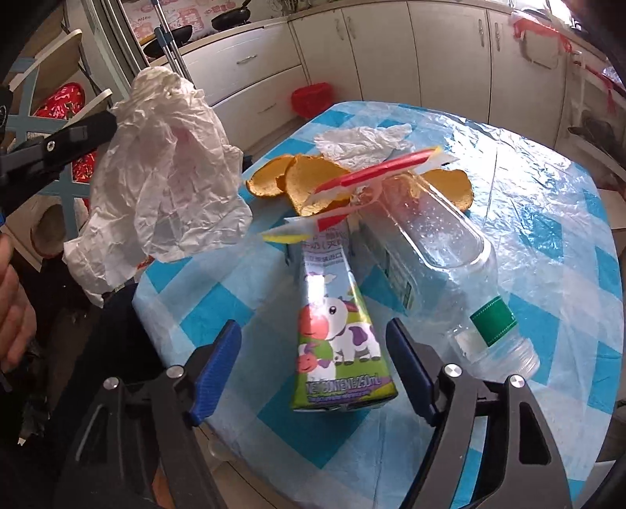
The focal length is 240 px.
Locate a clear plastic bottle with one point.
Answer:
(450,243)

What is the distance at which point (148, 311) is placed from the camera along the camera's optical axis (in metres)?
0.209

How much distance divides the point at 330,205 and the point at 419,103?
48.73 inches

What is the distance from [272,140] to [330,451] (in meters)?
1.507

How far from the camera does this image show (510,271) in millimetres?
144

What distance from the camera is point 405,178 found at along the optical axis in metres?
0.147

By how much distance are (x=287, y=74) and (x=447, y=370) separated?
5.233 feet

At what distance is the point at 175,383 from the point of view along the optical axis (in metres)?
0.063

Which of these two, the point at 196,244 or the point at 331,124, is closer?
the point at 196,244

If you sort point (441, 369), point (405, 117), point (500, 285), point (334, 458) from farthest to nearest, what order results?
1. point (405, 117)
2. point (500, 285)
3. point (334, 458)
4. point (441, 369)

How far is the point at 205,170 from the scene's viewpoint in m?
0.131

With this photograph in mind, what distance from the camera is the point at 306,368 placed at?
9.8 centimetres

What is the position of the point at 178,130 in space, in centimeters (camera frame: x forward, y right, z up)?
(10.5, -7.6, 7.4)

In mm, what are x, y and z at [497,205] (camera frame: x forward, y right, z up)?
(183, 184, 57)

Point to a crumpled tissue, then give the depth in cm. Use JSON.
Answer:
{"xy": [360, 143], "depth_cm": 24.8}

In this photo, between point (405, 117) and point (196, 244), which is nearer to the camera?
point (196, 244)

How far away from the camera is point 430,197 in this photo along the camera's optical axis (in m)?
0.135

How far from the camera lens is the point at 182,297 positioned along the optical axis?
0.687 feet

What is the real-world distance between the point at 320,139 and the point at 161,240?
0.656ft
